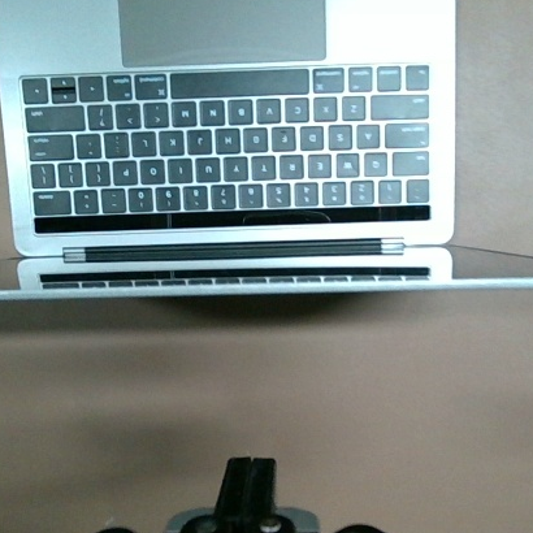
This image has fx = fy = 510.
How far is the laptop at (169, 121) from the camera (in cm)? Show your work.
Real span ~ 30.2 cm
Edge pixels: (3, 121), (454, 121)
Span in the image = 454 - 3 = 451 px
Distance from the camera = focal length * real span / span in the image = 510 * 30.2 / 451 = 34.2 cm
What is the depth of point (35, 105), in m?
0.335
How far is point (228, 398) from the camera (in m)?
0.365
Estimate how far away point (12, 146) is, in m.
0.338
